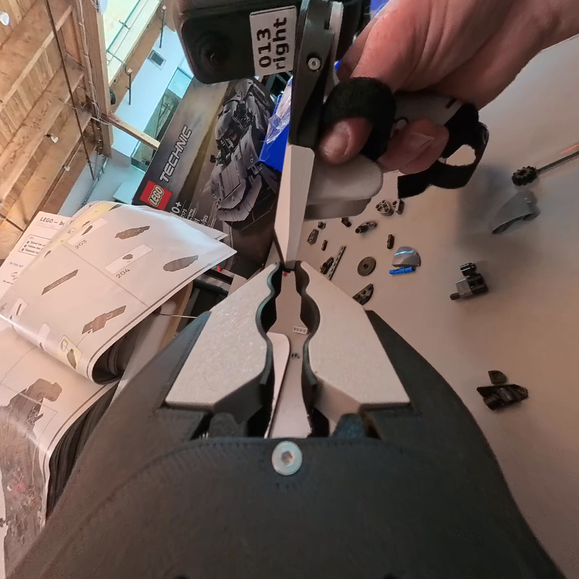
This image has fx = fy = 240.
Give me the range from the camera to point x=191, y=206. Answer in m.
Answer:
approx. 0.453 m
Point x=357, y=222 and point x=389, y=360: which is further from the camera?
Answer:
point x=357, y=222
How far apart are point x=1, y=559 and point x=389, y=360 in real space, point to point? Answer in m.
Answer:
approx. 0.414 m
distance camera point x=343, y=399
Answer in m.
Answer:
approx. 0.065 m
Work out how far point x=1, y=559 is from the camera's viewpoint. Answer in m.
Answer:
approx. 0.230 m
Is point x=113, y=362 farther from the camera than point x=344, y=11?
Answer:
yep
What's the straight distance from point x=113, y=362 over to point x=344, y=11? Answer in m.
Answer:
approx. 0.342 m
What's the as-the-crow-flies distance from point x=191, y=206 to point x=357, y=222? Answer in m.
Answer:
approx. 0.309 m
